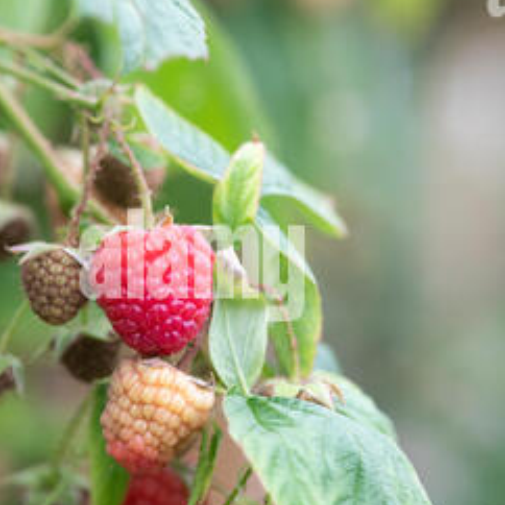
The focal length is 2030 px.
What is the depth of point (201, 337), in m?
0.347
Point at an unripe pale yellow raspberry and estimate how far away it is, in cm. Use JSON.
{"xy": [153, 414], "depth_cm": 32.9}
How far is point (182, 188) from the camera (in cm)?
51.0
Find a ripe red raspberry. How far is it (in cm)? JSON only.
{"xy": [155, 286], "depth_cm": 32.9}
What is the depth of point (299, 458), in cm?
31.9
